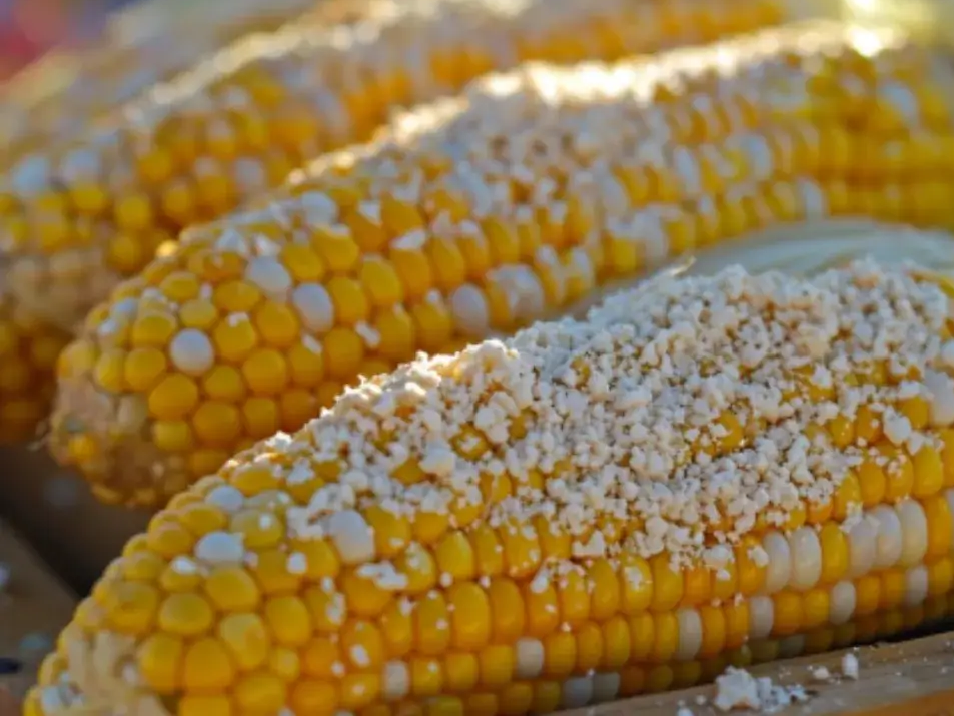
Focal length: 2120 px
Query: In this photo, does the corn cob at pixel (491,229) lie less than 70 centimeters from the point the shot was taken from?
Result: Yes.
